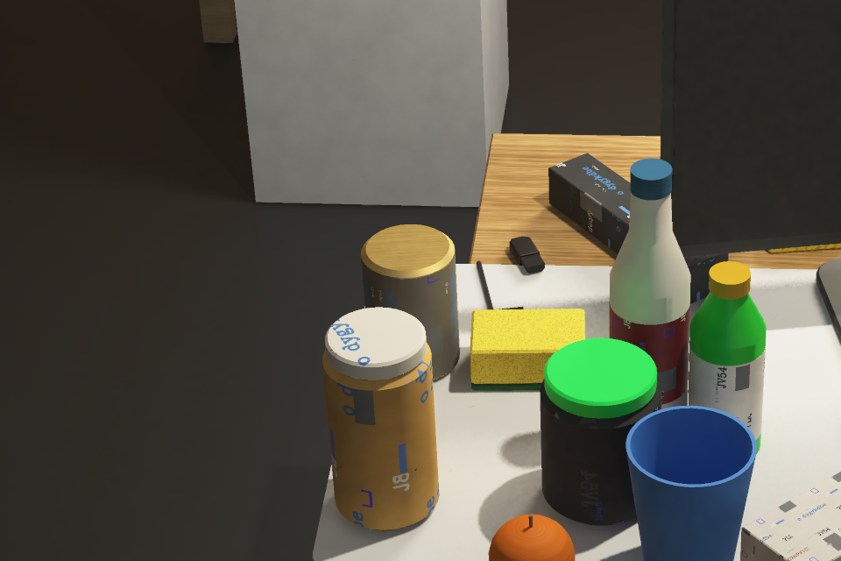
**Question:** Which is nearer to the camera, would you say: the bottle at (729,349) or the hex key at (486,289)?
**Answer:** the bottle

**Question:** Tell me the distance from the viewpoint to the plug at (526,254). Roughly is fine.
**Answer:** 1.9 metres

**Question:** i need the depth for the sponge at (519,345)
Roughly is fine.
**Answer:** 1.8 metres

